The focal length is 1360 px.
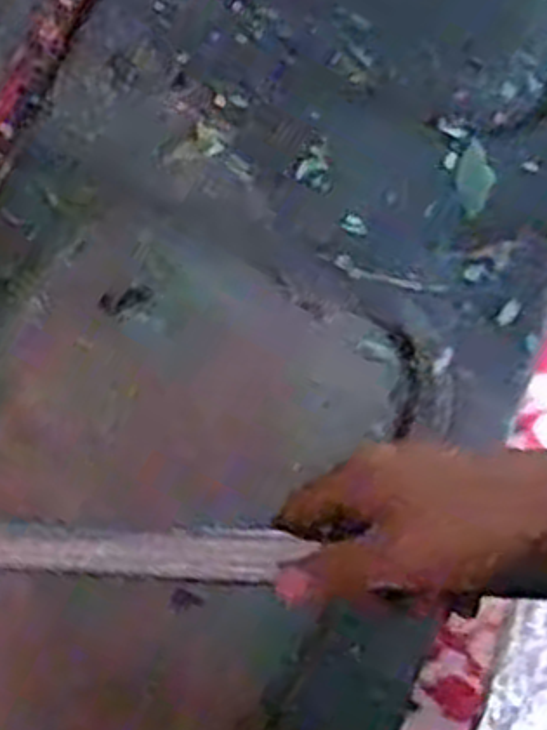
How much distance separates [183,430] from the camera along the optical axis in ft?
2.768

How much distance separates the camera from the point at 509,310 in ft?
2.874

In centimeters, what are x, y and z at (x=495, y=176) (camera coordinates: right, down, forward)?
(14.4, -12.2, 91.2)

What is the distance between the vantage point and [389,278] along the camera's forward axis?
86.7cm

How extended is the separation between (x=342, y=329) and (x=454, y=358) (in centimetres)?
7.2

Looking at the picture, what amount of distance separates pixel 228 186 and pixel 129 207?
0.067 metres

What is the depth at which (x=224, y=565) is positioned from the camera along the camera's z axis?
23.18 inches

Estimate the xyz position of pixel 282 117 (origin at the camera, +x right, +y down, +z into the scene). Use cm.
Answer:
(0.5, -16.0, 89.9)

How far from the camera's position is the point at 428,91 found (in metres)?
0.927

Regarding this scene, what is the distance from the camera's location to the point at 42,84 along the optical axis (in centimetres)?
86.6

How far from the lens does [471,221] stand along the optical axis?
0.893 meters

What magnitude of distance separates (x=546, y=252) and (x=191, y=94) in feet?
0.820

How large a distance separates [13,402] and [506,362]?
0.308 meters

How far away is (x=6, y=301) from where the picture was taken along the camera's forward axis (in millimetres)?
833

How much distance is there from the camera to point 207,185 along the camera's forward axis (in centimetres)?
87.2

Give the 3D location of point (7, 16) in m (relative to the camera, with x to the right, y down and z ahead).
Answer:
(-0.163, -0.212, 0.837)
